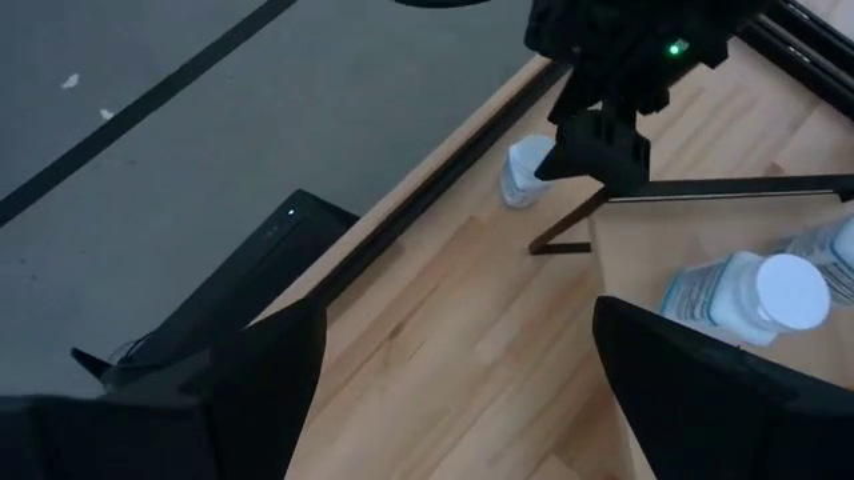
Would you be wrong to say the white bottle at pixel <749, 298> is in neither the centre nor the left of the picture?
no
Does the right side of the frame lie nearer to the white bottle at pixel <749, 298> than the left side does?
yes
